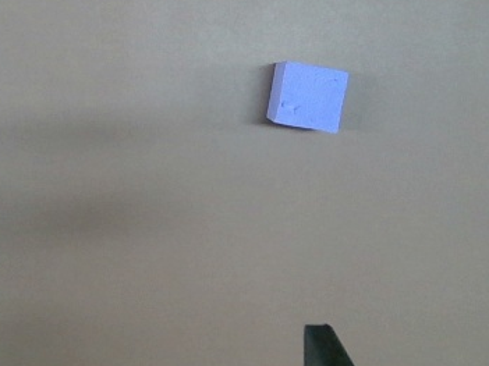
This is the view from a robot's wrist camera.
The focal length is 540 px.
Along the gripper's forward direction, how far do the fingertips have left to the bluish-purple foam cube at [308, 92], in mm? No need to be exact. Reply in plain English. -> Around 348 mm forward.
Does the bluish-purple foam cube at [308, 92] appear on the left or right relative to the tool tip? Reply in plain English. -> For the bluish-purple foam cube at [308, 92], it's right.
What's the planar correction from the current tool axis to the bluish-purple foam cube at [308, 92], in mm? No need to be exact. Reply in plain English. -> The gripper should go 131 mm right and 62 mm up.
